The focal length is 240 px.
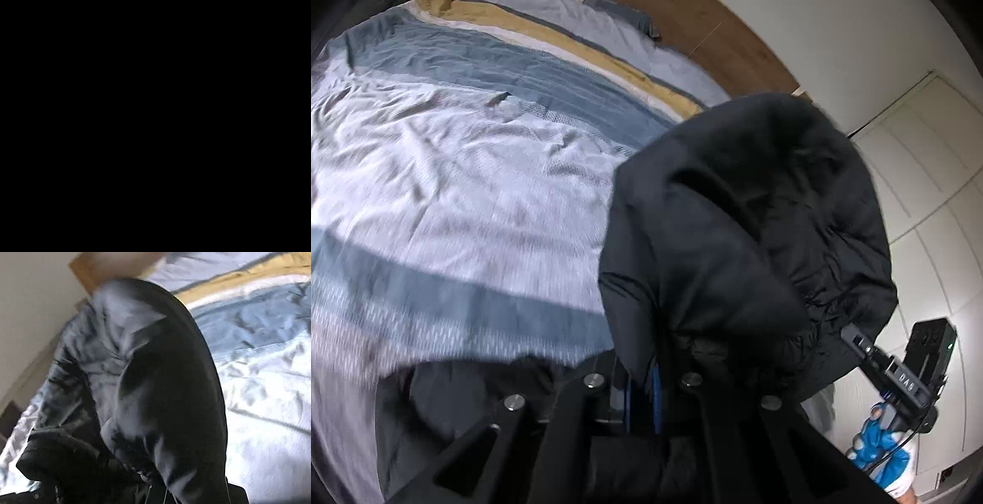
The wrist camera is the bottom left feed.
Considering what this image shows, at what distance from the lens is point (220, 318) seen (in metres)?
0.631

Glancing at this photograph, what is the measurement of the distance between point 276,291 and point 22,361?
5.366 feet

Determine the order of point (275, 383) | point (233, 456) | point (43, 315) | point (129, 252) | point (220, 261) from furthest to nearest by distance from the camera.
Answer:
point (43, 315) > point (129, 252) > point (220, 261) > point (275, 383) > point (233, 456)

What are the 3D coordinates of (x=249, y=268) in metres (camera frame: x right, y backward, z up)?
(0.328, -0.772, 0.417)

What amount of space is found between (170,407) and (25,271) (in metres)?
1.839

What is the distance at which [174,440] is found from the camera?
0.087 m

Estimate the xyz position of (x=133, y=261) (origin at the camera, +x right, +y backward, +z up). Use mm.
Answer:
(-153, -1310, 700)

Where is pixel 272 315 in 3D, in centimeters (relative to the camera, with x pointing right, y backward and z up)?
(27.3, -51.0, 15.9)

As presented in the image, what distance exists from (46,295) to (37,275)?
0.181 meters

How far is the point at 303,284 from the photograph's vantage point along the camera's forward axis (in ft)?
1.820

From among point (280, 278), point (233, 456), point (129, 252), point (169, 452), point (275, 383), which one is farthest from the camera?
point (129, 252)

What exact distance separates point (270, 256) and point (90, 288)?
48.15 inches

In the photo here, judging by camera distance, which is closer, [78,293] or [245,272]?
[245,272]

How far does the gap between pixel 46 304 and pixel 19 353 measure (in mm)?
414

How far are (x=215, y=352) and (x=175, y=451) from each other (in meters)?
0.458

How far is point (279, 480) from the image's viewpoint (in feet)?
0.770

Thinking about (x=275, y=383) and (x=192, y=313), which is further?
(x=192, y=313)

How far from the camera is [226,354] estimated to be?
0.491 meters

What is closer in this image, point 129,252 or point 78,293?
point 129,252

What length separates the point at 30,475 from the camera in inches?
8.40

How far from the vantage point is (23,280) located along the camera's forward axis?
1.448 meters

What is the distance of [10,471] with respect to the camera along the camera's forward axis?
0.714 meters

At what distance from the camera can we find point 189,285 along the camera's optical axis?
0.956 m
